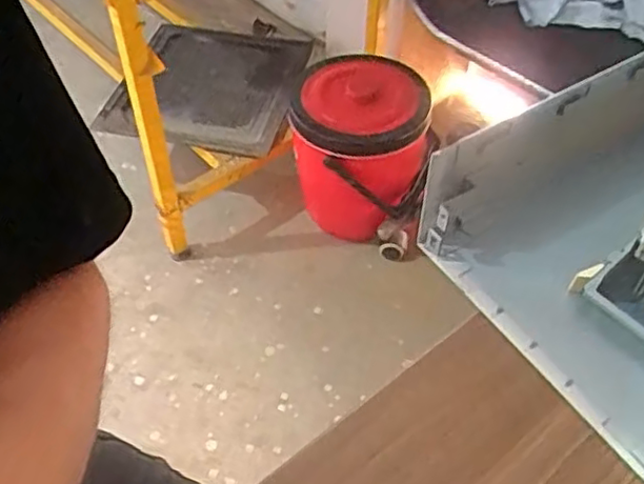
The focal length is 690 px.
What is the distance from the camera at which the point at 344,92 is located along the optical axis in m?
1.111

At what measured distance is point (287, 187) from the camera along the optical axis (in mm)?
1320

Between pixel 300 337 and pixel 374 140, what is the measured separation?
1.156ft

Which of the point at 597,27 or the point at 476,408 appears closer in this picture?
the point at 476,408

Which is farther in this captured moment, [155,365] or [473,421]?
[155,365]

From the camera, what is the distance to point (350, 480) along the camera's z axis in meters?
0.298

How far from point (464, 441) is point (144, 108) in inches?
32.51

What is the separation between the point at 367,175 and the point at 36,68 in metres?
0.938

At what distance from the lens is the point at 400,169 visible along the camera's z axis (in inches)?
47.29

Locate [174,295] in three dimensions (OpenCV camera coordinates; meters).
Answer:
(-0.261, 0.094, 1.209)

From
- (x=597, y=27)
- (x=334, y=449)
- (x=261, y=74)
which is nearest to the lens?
(x=334, y=449)

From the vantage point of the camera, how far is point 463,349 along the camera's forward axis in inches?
13.43

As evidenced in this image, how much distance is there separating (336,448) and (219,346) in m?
0.868

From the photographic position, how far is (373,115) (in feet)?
3.645

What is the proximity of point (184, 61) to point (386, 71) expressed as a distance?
1.415 feet

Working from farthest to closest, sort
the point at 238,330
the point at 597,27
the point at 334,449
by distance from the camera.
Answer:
the point at 238,330
the point at 597,27
the point at 334,449

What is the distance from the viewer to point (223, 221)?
1.340m

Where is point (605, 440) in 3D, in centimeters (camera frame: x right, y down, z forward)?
(12.8, 8.9, 30.8)

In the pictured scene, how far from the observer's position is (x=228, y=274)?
1.242 m

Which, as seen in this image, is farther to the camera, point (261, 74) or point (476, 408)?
point (261, 74)

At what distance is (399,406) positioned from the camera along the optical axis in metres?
0.322

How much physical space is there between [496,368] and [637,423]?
0.223 feet

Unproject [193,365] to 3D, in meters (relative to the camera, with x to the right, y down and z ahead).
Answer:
(-0.213, 0.205, 1.134)
